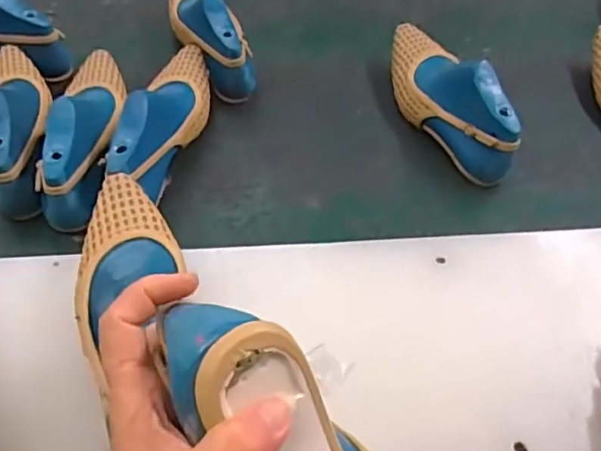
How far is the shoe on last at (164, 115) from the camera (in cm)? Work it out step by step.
Edge pixels: (193, 44), (113, 174)
Actual size across the view ≈ 16.4 cm
Size in the image = √((193 − 113)² + (174 − 44)²) = 153 px
Focal length ≈ 590 px
Distance from the camera = focal length × actual size / size in the image = 590 × 16.4 / 153 = 63.2 cm
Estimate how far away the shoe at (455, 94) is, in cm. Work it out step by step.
Edge pixels: (394, 36), (513, 155)
Actual size across the view ≈ 19.4 cm
Size in the image = √((513 − 394)² + (155 − 36)²) = 168 px
Distance from the camera = focal length × actual size / size in the image = 590 × 19.4 / 168 = 68.1 cm
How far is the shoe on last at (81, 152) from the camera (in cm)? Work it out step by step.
Edge pixels: (103, 49), (51, 227)
Actual size across the view ≈ 19.6 cm
Size in the image = √((103 − 51)² + (227 − 49)²) = 185 px
Distance from the camera = focal length × actual size / size in the image = 590 × 19.6 / 185 = 62.5 cm
